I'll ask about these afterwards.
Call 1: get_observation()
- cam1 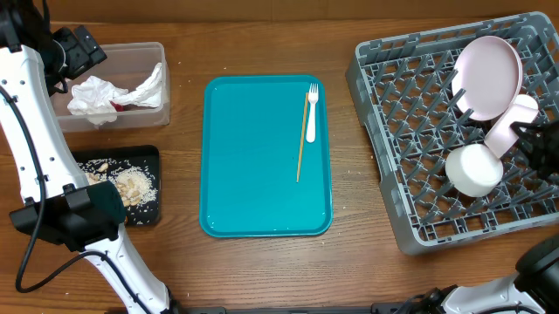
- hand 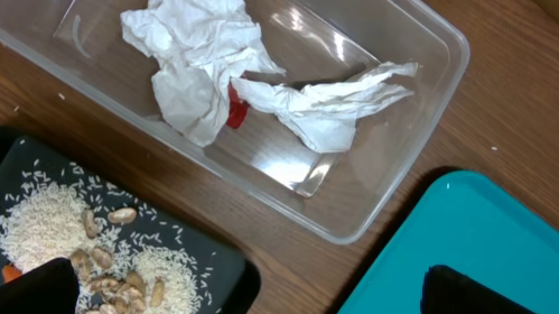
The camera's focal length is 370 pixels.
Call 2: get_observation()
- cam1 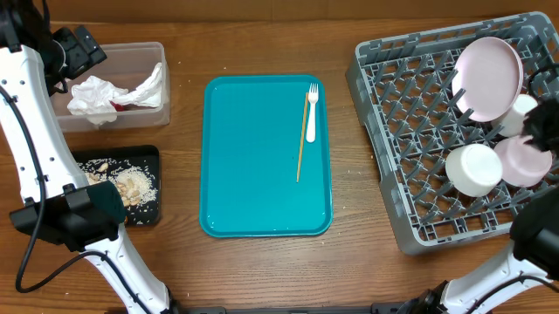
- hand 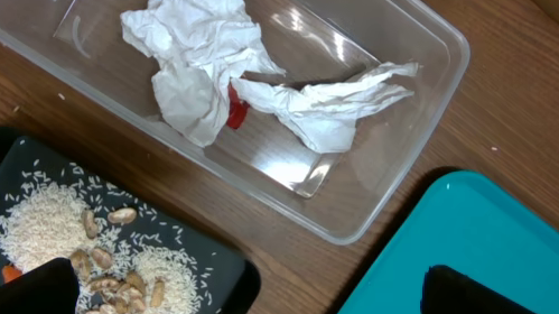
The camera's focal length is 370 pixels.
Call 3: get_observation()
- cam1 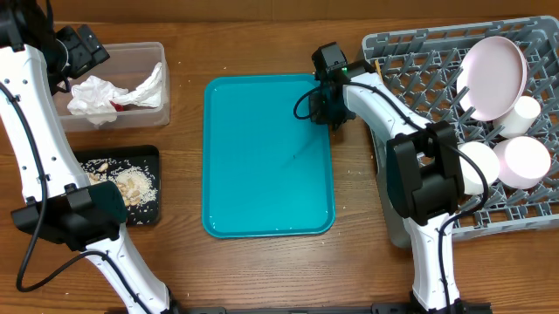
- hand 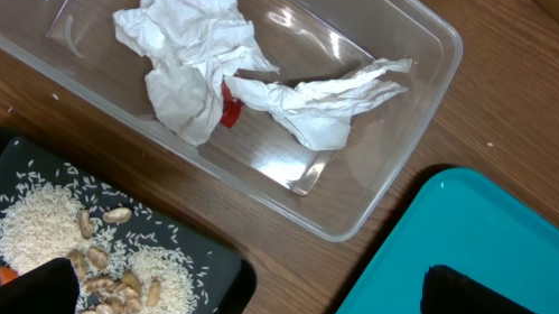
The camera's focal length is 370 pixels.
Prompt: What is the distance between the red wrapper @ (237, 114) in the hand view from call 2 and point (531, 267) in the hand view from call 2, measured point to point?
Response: about 37.1 cm

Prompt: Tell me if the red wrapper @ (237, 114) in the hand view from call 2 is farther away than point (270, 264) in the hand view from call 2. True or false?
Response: false

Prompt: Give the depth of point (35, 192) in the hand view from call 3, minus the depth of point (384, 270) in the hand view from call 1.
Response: -7.8 cm

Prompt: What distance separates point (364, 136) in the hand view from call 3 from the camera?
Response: about 37.7 cm

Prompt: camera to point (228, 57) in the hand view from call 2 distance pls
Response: about 30.5 cm

